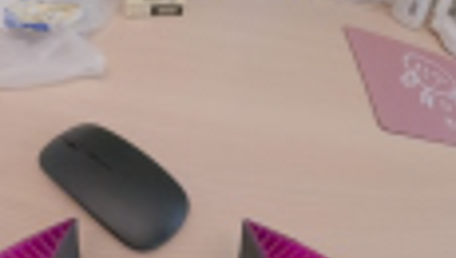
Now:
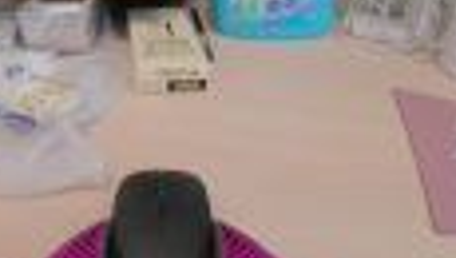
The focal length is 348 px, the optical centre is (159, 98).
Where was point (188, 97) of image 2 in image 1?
[168, 20]
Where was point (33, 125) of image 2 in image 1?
[45, 32]
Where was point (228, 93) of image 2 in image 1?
[201, 20]
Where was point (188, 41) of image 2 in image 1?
out of view
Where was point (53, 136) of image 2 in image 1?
[61, 40]
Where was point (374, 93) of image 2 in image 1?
[326, 27]
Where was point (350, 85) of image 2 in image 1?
[305, 19]
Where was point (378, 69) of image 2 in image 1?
[331, 11]
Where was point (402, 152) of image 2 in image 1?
[348, 69]
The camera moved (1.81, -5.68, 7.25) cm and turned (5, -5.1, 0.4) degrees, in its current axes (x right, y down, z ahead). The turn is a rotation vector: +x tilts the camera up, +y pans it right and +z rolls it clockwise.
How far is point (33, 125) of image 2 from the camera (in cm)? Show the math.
Same point in image 1: (45, 32)
Lens distortion: too large to triangulate
Depth: about 27.1 cm
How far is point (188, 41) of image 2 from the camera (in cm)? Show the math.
Same point in image 1: out of view, so can't triangulate
Depth: about 36.9 cm
